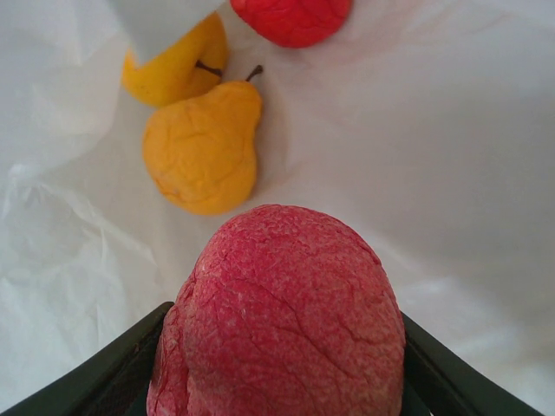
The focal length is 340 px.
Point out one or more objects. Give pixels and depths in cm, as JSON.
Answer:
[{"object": "yellow pear", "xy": [204, 147], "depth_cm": 19.2}, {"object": "pink-red fruit", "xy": [286, 287], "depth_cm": 7.2}, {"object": "red fruit", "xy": [290, 17], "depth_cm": 17.4}]

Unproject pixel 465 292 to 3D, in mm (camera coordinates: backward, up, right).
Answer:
(-142, -36, 79)

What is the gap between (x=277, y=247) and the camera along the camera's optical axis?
78 mm

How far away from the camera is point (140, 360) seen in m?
0.073

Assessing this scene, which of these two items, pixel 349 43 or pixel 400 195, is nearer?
pixel 400 195

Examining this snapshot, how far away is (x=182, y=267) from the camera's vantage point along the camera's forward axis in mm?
251

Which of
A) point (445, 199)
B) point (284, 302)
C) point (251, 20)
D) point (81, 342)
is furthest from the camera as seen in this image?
point (81, 342)

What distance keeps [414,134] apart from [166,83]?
14.9 cm

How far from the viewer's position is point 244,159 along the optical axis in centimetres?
20.4

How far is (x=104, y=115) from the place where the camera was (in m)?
0.360

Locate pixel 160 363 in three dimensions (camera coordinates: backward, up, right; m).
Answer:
(-0.076, -0.035, -0.026)

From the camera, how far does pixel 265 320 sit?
69 millimetres

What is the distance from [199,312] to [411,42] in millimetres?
165

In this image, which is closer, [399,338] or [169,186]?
[399,338]

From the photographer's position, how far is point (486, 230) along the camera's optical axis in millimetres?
140

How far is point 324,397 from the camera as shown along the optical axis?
6.5cm

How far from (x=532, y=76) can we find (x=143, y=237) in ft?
0.901

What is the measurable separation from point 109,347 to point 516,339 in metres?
0.141
